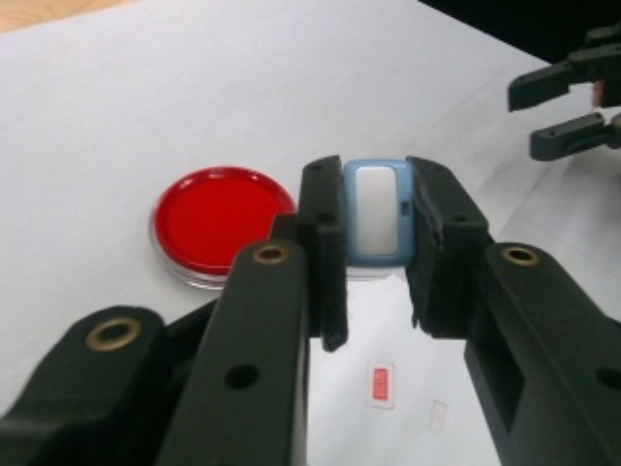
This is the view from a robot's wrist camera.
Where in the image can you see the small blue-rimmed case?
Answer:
377,210
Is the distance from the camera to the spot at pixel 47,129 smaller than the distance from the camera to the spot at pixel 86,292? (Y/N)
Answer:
N
